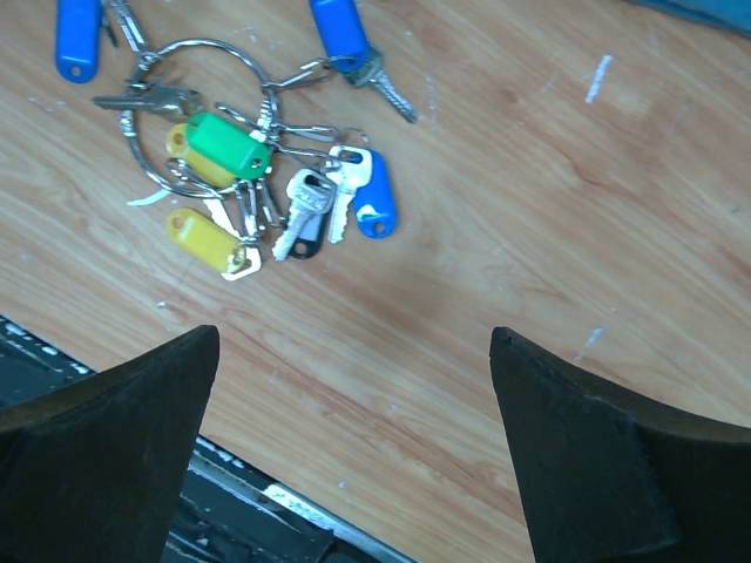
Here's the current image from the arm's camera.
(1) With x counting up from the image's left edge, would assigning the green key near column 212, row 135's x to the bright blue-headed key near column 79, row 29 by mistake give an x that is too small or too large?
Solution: Too large.
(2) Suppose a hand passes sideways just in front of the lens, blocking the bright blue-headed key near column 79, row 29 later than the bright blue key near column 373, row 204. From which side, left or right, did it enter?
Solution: Right.
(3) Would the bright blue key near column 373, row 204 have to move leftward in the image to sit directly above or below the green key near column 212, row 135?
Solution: Yes.
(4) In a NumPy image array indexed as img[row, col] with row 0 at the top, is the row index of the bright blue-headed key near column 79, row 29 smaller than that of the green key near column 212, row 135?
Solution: Yes.
